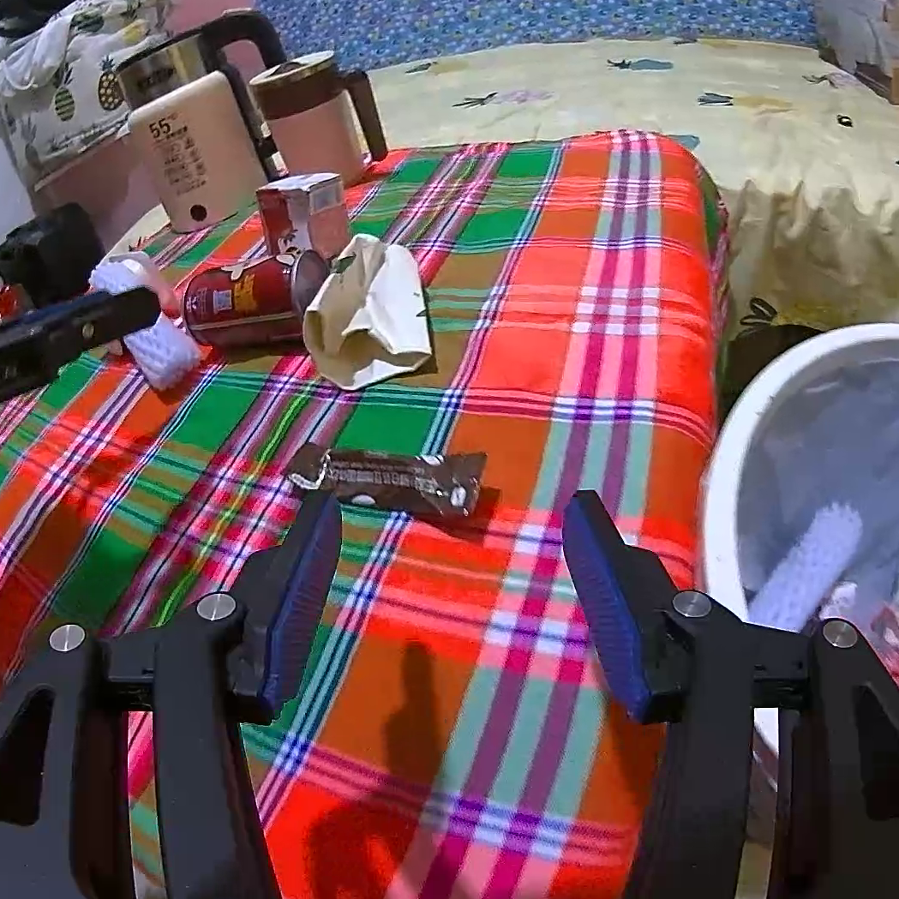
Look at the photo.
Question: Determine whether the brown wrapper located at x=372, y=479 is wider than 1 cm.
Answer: yes

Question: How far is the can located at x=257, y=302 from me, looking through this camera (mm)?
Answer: 280 mm

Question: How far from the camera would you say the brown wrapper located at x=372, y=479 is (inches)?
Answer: 8.2 in

